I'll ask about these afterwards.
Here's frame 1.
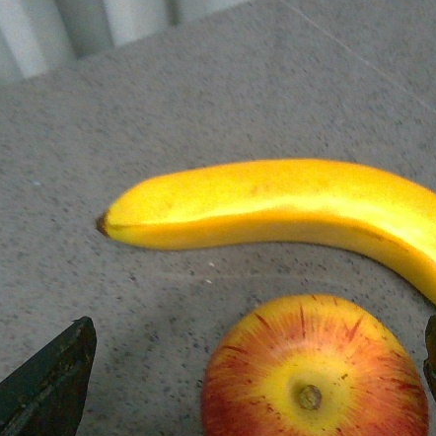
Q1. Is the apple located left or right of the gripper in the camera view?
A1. right

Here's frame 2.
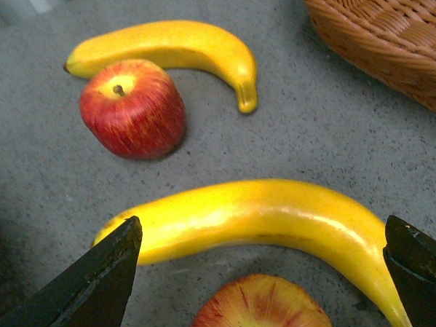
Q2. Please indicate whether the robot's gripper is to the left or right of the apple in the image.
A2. right

